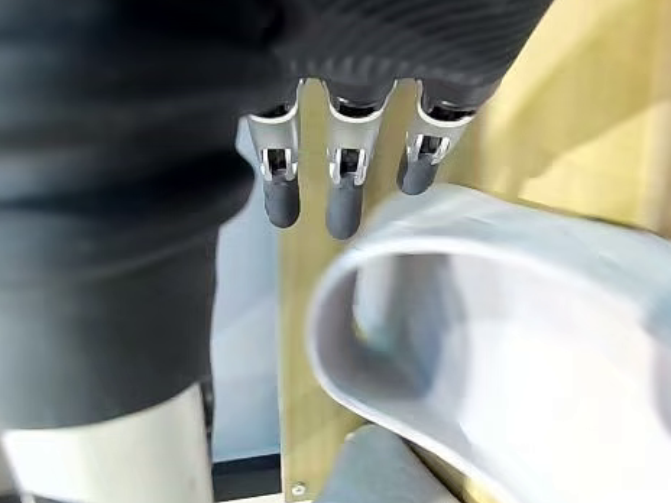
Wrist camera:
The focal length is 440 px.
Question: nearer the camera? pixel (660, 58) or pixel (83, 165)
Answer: pixel (83, 165)

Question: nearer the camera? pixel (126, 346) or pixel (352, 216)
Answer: pixel (126, 346)

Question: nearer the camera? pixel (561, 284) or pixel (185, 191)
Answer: pixel (185, 191)

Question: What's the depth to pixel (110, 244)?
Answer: 4.8cm

